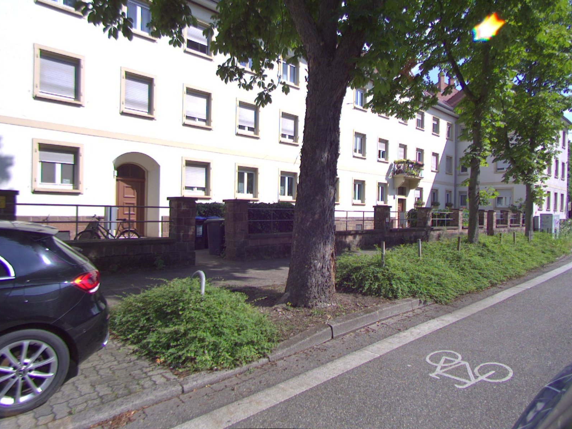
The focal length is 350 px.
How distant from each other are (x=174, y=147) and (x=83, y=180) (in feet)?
12.3

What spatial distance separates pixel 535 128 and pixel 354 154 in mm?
10108

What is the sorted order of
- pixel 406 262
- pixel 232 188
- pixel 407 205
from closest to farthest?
1. pixel 406 262
2. pixel 232 188
3. pixel 407 205

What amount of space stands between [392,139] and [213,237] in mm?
18938

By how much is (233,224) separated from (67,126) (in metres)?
7.28

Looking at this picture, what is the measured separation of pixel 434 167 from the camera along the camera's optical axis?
100 ft

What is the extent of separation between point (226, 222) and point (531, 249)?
9.45 m

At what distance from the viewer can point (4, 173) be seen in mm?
10788

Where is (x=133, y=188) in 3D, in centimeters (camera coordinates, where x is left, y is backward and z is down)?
(623, -1418, -102)

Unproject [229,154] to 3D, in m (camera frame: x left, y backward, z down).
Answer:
(2.65, -16.42, -2.66)

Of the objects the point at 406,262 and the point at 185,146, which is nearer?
the point at 406,262

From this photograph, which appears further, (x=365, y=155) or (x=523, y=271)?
(x=365, y=155)

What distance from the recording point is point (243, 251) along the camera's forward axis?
9.61 m

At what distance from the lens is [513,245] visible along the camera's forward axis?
11266 millimetres

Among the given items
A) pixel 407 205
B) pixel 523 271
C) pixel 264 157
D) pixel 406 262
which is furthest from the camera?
pixel 407 205

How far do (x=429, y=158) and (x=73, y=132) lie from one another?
85.7ft

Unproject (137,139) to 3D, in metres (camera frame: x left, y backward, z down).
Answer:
(5.78, -13.52, -2.80)

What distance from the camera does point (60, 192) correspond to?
11.8 m

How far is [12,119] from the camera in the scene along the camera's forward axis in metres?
10.9

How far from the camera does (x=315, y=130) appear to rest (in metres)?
5.59

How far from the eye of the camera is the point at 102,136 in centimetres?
1268

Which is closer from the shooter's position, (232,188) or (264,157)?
(232,188)

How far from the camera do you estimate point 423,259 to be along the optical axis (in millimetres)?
7438
